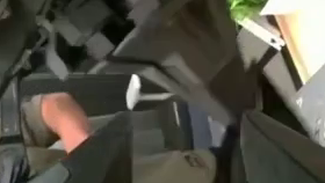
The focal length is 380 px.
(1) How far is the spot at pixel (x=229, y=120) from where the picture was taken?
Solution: 6.9in
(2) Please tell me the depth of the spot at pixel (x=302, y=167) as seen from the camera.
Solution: 2.9in
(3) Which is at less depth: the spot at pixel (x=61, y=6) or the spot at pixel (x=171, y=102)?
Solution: the spot at pixel (x=61, y=6)
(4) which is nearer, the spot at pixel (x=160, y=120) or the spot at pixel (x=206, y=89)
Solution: the spot at pixel (x=206, y=89)
